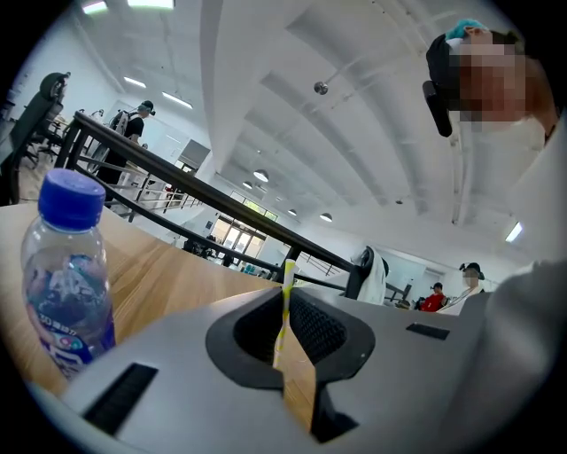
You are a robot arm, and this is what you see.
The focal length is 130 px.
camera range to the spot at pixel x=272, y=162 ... 5.42 m
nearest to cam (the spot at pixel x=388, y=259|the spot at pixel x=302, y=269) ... the spot at pixel x=388, y=259
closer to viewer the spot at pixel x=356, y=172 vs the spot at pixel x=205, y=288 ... the spot at pixel x=205, y=288
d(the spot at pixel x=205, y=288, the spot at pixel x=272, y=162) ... 5.85 m
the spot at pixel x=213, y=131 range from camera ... 2.43 m
